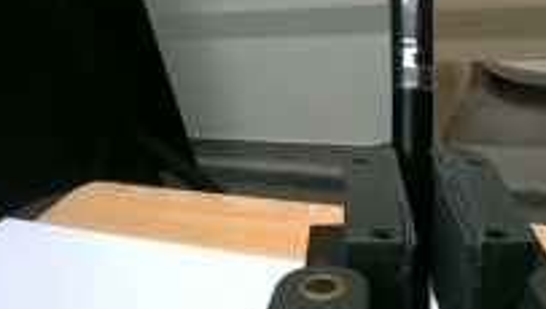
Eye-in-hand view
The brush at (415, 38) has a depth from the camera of 0.10 meters.
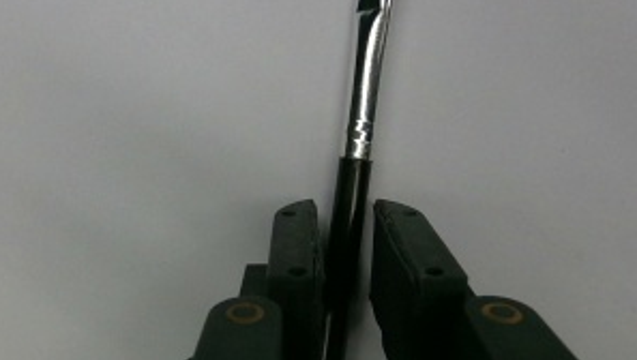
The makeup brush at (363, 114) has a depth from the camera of 0.11 meters.
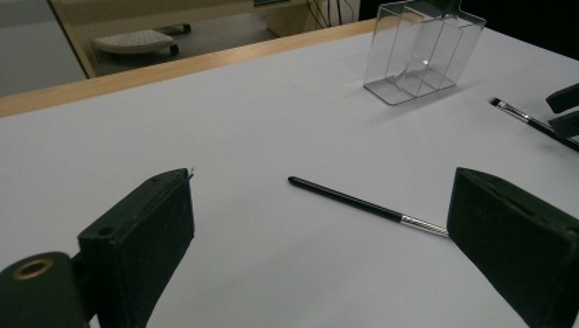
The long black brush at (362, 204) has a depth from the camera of 0.25 meters.
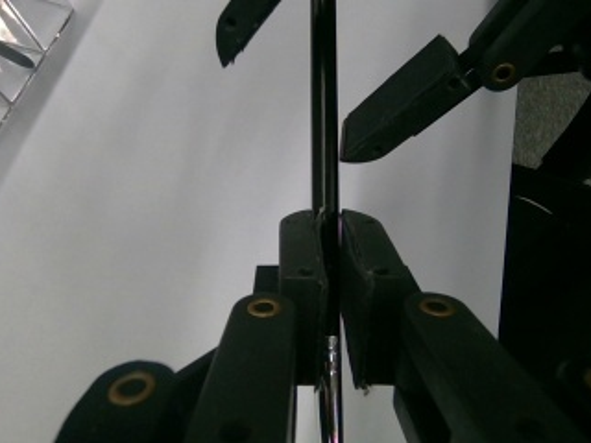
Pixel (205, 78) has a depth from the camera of 0.25 meters.
